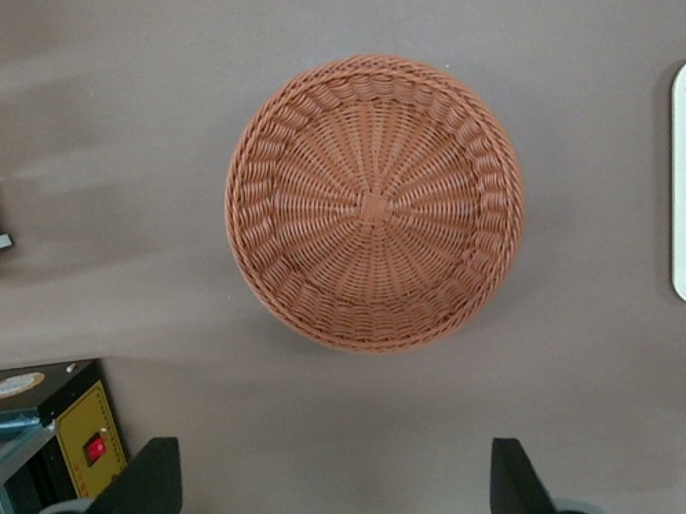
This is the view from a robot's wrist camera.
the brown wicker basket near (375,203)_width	11.3 inches
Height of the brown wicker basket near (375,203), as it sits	2.4 inches
